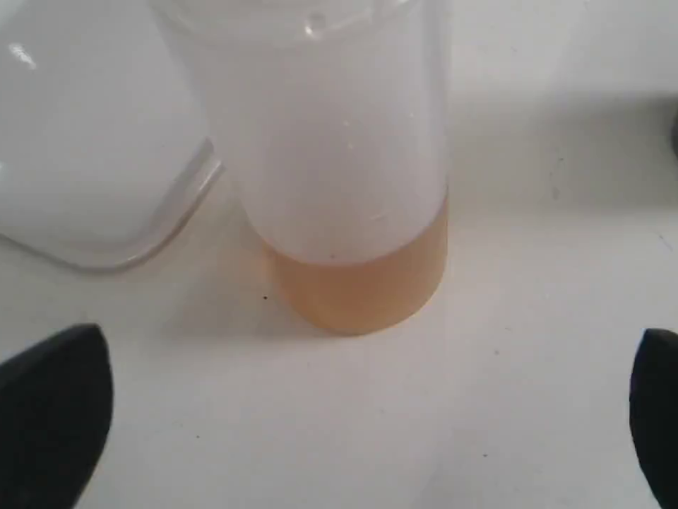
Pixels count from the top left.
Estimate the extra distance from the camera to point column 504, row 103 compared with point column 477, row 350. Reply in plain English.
Point column 504, row 103 is farther by 0.065 meters.
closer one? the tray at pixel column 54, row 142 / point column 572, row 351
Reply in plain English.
Point column 572, row 351 sits closer.
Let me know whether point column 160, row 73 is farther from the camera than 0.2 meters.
Yes
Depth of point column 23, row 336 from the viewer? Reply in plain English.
0.255 meters, roughly.
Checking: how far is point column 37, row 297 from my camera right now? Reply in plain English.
About 0.264 meters from the camera.
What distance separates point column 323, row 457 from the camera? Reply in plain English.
0.221 meters from the camera.
